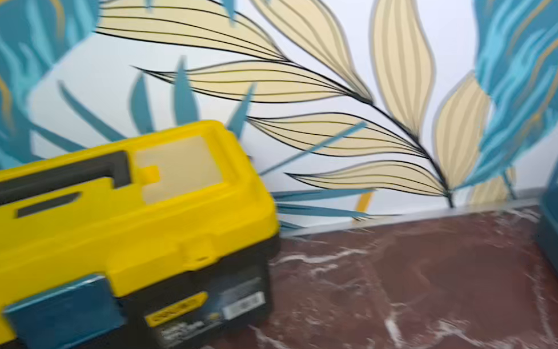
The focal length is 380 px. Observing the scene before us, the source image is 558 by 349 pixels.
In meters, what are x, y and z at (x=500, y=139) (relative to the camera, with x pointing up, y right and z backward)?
(0.050, 0.337, -0.529)

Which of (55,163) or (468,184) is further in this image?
(468,184)

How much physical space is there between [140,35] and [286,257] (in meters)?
0.306

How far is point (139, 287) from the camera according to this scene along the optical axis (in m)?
0.349

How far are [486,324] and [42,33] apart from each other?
564 mm

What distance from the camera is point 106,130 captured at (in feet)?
1.641

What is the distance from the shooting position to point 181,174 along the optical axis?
38.9 centimetres

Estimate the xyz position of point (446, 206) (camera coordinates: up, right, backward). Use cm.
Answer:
(-4.9, 27.6, -58.8)

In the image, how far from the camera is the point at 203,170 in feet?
1.281

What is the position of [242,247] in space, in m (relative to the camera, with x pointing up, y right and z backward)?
(-0.062, -0.030, -0.372)

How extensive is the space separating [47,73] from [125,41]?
0.091 metres

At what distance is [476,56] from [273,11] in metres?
0.267

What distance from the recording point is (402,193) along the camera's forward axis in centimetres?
57.2

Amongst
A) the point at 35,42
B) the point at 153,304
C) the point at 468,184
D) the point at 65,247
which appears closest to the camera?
the point at 65,247

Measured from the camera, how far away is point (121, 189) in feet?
1.245

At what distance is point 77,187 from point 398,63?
0.369 metres

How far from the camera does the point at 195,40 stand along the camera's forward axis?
1.462 feet

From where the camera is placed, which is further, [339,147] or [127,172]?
[339,147]

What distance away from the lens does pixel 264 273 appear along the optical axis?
1.378 feet

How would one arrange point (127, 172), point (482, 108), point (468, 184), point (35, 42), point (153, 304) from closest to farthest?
point (153, 304) < point (127, 172) < point (35, 42) < point (482, 108) < point (468, 184)

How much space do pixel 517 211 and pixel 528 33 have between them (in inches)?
9.89

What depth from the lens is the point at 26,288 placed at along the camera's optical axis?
1.064ft
